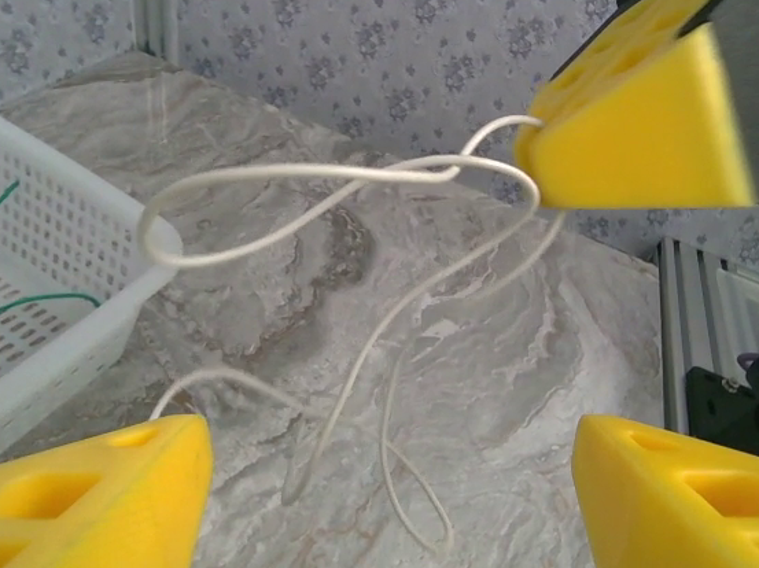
The arm's lateral step to align the jaws with the white basket seen at (58, 236) is 23.2 cm left.
Along the tool axis, the white basket seen at (58, 236) sits beyond the tool tip by 26.8 cm.
